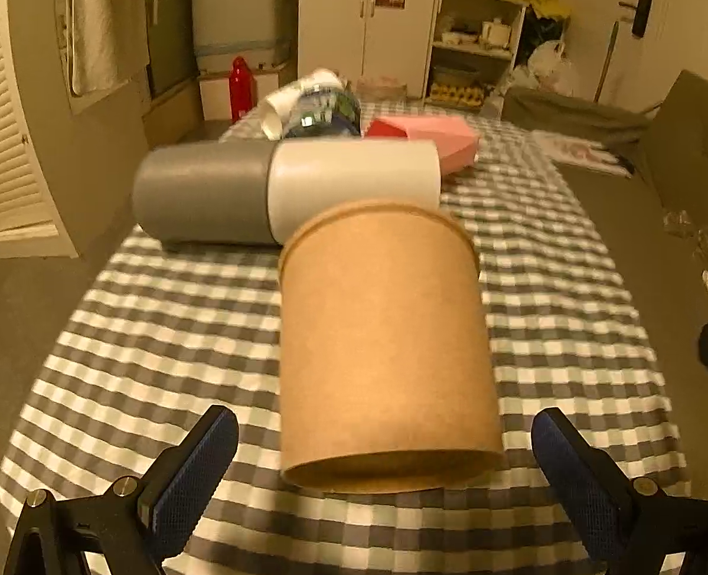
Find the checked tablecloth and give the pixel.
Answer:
(162, 329)

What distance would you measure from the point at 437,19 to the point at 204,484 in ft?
7.336

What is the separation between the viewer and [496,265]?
0.234m

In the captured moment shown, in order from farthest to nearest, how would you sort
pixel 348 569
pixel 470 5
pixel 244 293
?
pixel 470 5
pixel 244 293
pixel 348 569

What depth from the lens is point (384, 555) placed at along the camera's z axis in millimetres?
113

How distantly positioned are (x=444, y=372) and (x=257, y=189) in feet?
0.502

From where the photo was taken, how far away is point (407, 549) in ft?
0.375

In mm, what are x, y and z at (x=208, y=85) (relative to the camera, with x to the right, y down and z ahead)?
(-820, -1119, 1675)

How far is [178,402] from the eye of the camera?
15.9 cm

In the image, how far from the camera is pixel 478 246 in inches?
9.80

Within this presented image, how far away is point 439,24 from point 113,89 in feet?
5.512

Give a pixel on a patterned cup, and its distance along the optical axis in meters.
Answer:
[321,113], 0.253 meters

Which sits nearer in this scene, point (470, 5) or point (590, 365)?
point (590, 365)

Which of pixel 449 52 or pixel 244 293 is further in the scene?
pixel 449 52

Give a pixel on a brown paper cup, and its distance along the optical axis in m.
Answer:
(386, 340), 0.100 m

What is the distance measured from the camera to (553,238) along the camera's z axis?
259mm

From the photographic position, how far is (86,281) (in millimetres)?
927

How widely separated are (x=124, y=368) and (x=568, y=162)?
107.2 centimetres

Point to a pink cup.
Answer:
(433, 137)

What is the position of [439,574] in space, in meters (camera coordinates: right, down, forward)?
(0.031, 0.111, 0.106)

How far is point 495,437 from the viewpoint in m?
0.094
